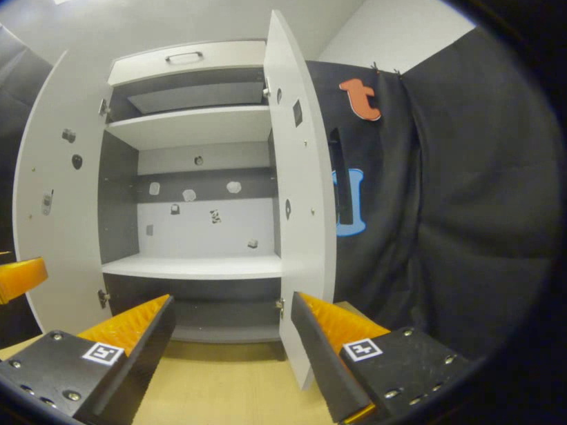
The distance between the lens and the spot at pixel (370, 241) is 82 centimeters.
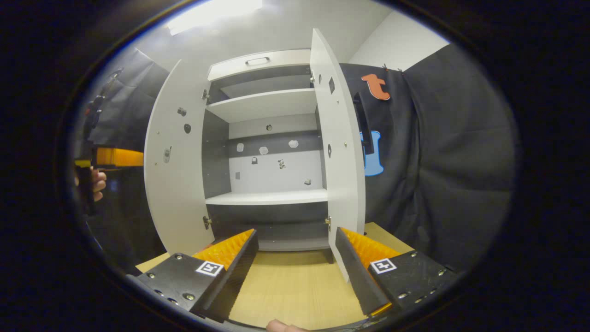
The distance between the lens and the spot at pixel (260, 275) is 37 centimeters.
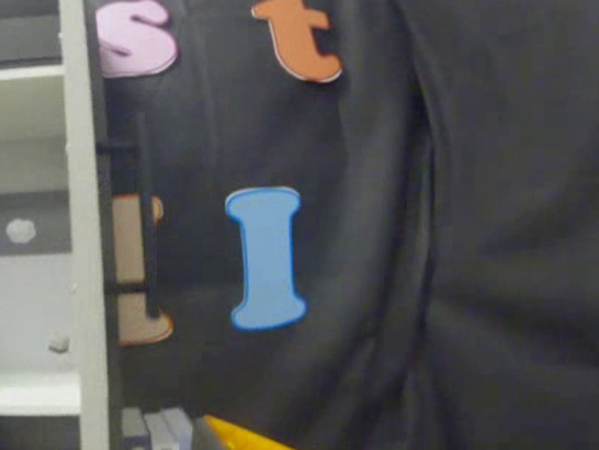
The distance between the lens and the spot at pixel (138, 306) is 73 centimeters.
